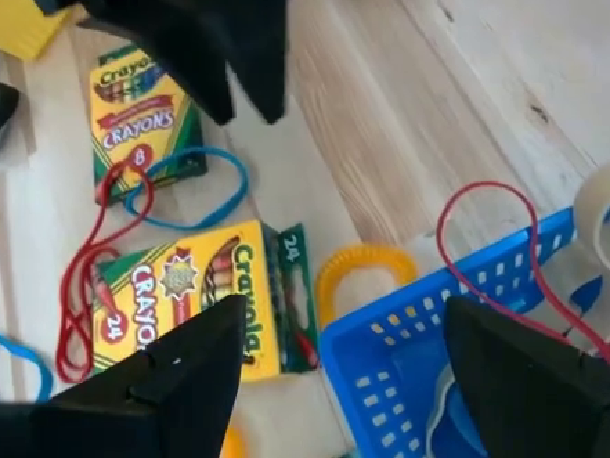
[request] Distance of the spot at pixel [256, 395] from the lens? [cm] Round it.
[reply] 22 centimetres
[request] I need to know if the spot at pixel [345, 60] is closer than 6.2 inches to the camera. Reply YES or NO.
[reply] NO
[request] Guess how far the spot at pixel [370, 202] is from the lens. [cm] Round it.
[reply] 23 centimetres
